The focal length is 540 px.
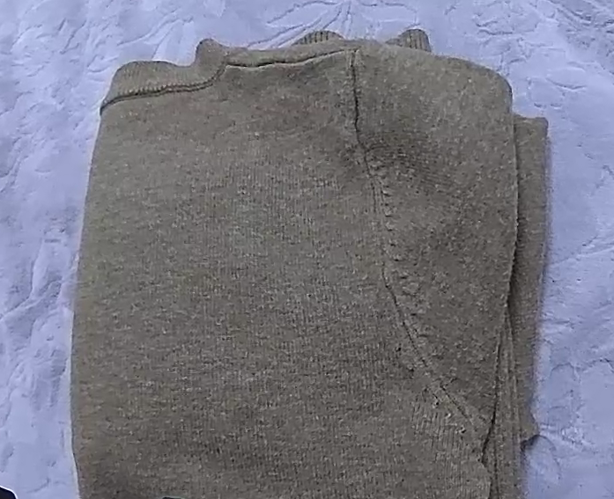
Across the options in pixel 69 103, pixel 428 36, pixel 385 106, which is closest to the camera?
pixel 385 106

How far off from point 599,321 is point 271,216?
0.161m

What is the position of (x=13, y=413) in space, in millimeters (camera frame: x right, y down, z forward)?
(-214, 102, 332)

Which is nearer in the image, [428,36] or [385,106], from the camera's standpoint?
[385,106]

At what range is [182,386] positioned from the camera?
224mm

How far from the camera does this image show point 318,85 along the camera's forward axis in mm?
257

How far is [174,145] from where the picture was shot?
273 mm

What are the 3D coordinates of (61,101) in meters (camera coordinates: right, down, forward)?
(-0.208, -0.128, 0.409)

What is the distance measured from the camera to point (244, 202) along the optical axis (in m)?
0.247

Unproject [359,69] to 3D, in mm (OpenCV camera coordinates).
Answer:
(22, -88, 253)

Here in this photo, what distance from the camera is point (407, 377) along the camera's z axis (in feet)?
0.644

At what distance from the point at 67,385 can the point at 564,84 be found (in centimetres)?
35.4

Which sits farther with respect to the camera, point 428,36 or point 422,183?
point 428,36

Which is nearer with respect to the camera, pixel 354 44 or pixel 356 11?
pixel 354 44

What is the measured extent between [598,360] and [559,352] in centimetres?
2.0

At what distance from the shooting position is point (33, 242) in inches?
14.57

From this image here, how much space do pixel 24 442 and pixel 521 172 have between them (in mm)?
347

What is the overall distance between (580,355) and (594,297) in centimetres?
3.0

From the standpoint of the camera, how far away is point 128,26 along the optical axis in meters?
0.409

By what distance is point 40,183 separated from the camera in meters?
0.386

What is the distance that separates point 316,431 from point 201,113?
0.170 meters

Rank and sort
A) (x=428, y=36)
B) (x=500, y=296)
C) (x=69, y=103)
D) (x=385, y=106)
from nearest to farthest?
(x=500, y=296) < (x=385, y=106) < (x=428, y=36) < (x=69, y=103)

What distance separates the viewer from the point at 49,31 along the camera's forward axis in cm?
44.5
